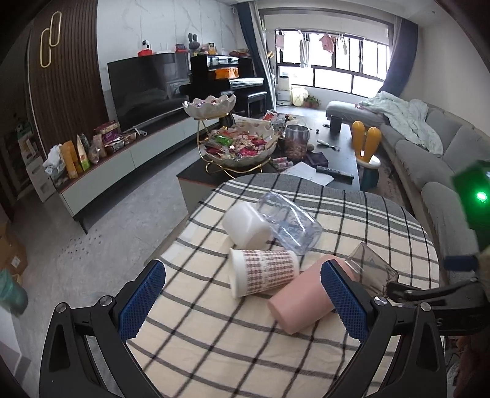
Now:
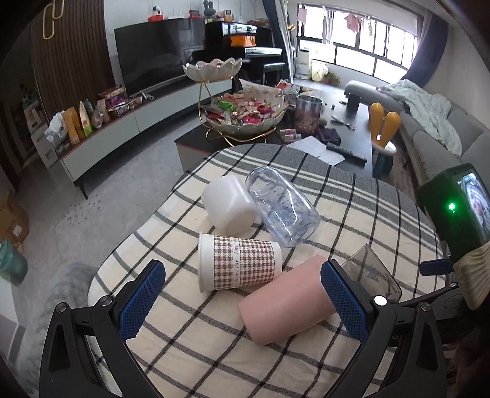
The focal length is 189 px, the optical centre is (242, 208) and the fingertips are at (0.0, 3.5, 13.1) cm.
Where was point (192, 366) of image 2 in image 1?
[233, 366]
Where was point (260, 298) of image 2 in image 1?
[286, 294]
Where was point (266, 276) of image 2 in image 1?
[288, 277]
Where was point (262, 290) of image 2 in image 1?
[287, 287]
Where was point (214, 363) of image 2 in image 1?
[253, 360]
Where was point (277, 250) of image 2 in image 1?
[294, 256]
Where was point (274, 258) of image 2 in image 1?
[292, 261]
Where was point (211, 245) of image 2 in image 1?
[242, 257]
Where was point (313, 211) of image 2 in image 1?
[316, 223]
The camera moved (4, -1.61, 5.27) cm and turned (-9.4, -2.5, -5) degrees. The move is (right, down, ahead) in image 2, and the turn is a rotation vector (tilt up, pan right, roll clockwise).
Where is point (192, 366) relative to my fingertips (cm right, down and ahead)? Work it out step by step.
Match in image 1: (233, 366)
Lens distortion: too large to triangulate
Depth by eye ≈ 16.0 cm
Right of the camera ≈ -6.0 cm
Down from the camera ≈ 18.9 cm
From the fingertips = (right, down, depth) − fingertips = (-6.0, 18.9, 16.0) − (0.0, 3.5, 13.1) = (-6.0, 15.4, 2.9) cm
Between the fingers? no
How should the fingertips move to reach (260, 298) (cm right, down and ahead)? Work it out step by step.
Match in image 1: (286, 294)
Lens distortion: small
With the camera's turn undone = (286, 294) rotated by (9.4, 2.5, 5) degrees = (286, 263)
Disparity in y = 263 − 298 = -35 px
Pixels from centre = 263 − 208 = 55 px
Depth = (focal length × move down − pixels from centre × move ahead) ÷ disparity = (189 × (-1.61) − 55 × 5.27) ÷ (-35) = (-304.29 − 289.85) ÷ (-35) = -594.14 ÷ (-35) = 17.0 cm
Right of the camera ≈ 1.7 cm
Down from the camera ≈ 8.9 cm
From the fingertips = (right, down, depth) − fingertips = (1.7, 8.9, 17.0) − (0.0, 3.5, 13.1) = (1.7, 5.4, 3.9) cm
Between the fingers? no
